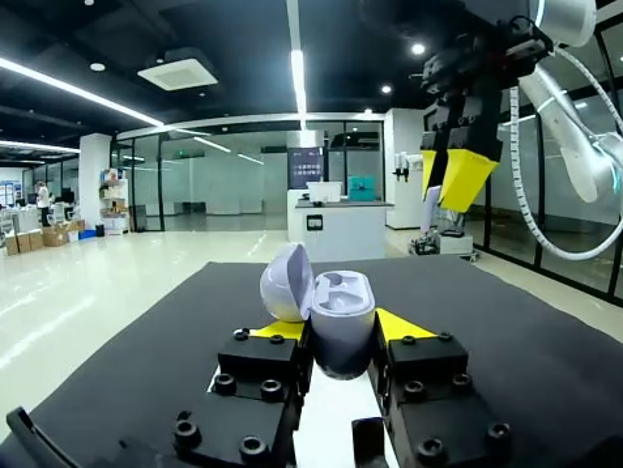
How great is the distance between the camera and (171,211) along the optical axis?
502.5 cm

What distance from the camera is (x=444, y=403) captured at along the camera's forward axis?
0.192ft

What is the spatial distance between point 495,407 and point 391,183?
4719 millimetres

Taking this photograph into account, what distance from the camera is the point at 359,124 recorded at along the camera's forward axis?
189.10 inches

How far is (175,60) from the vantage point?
2522 millimetres

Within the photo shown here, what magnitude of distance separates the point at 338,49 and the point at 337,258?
2.56 meters

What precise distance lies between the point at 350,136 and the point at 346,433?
5093mm

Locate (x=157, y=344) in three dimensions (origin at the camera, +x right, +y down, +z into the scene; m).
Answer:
(-0.212, 0.151, 0.309)

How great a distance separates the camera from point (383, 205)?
8.561 feet

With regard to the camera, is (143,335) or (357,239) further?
(357,239)

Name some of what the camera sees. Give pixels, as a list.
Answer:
- open earbud case (328, 311)

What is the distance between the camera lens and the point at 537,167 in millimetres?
2091

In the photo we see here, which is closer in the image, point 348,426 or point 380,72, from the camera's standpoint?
point 348,426

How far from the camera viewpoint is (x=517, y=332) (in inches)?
10.64

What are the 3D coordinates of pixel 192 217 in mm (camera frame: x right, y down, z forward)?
(-2331, -273, 5022)

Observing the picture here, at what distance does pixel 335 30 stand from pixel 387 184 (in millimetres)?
2858

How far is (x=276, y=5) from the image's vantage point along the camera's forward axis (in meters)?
2.06

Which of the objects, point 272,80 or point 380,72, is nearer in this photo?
point 380,72
